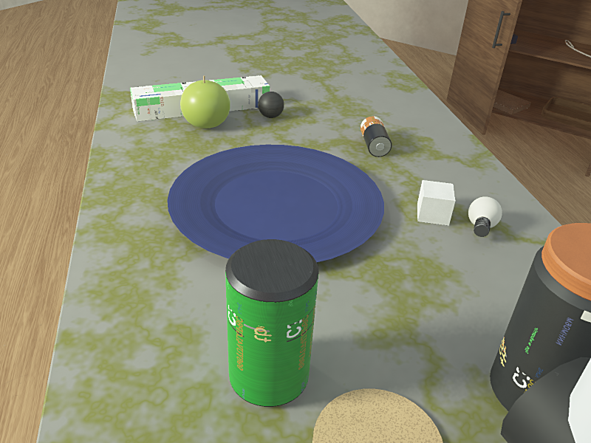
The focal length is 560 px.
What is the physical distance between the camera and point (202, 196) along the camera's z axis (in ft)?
2.175

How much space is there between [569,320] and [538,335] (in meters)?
0.030

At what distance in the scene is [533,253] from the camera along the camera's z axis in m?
0.618

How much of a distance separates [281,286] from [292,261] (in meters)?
0.027

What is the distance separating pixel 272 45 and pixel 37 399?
0.865 metres

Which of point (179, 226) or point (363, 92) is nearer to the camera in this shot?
point (179, 226)

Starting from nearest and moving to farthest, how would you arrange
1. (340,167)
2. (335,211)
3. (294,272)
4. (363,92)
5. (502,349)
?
(294,272) < (502,349) < (335,211) < (340,167) < (363,92)

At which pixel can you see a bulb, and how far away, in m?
[484, 215], 0.625 m

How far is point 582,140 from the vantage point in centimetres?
221.8

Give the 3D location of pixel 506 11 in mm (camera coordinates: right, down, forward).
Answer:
(746, -743, 1984)

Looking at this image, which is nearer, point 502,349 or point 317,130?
point 502,349

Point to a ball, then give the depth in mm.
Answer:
(270,104), 833 mm

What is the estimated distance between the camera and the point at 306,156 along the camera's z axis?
745 mm

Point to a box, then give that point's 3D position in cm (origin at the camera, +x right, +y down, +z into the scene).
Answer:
[171,95], at (-18.2, -18.5, 82.5)

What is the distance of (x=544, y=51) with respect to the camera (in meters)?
2.228

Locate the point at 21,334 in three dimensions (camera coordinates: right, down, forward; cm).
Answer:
(-62.5, 25.9, 128.1)

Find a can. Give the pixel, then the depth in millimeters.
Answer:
(270, 320), 382 millimeters

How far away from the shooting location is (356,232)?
2.015 feet

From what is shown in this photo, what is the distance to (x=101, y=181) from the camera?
2.280 ft

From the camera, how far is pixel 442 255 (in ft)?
1.994

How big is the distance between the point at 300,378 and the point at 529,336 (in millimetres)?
172
